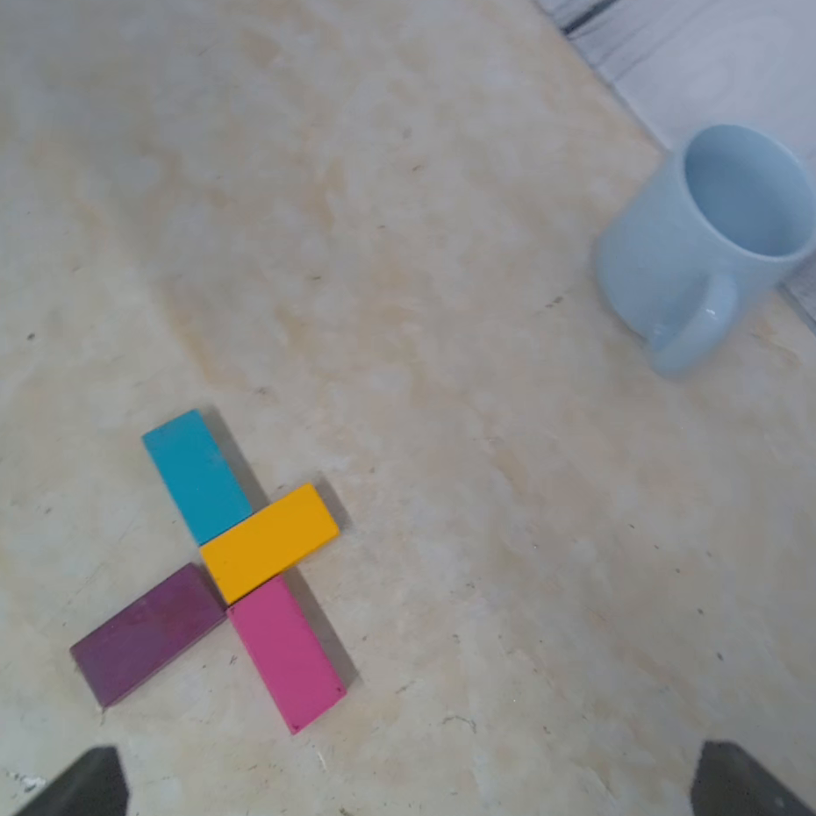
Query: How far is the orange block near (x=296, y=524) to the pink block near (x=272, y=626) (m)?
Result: roughly 0.043 metres
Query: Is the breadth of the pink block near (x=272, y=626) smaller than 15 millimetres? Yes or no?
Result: no
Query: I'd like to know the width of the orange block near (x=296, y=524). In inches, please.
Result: roughly 1.1 inches
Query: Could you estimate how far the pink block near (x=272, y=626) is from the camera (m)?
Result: roughly 0.266 metres
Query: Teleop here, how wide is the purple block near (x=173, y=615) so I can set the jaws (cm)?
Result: roughly 2.9 centimetres
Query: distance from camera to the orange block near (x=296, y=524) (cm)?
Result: roughly 28.2 centimetres
